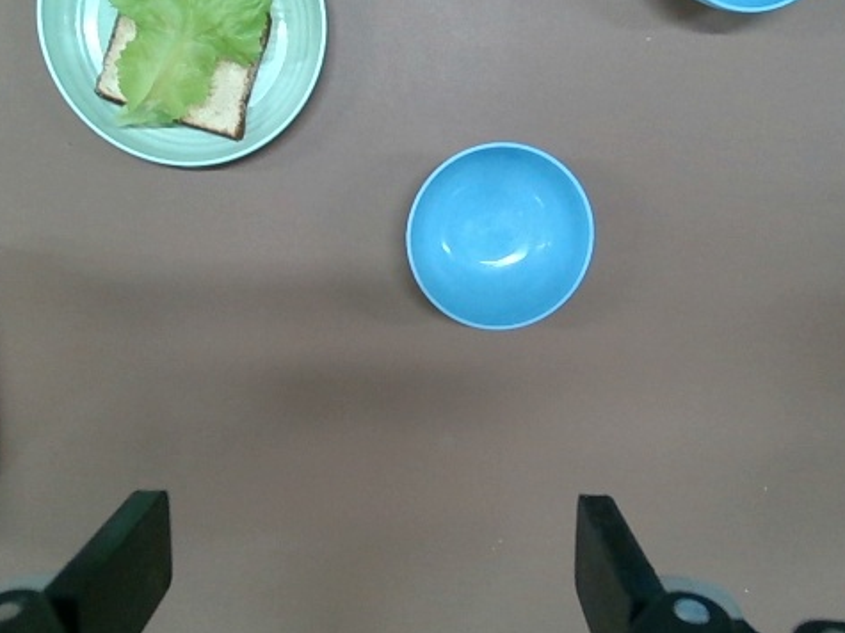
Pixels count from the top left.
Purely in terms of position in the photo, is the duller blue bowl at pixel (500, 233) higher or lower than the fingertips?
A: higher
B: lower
A
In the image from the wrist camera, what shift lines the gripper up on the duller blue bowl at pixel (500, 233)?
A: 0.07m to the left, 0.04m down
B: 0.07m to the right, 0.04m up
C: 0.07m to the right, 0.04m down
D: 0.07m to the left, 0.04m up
B
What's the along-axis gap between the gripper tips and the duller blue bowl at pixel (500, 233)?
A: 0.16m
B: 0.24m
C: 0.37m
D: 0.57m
C
